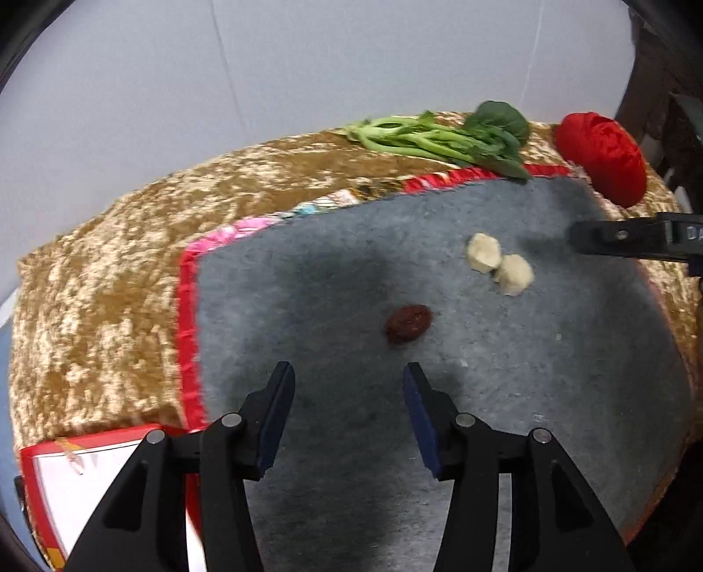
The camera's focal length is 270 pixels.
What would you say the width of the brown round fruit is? 1.8 centimetres
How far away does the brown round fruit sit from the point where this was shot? 14.3 centimetres
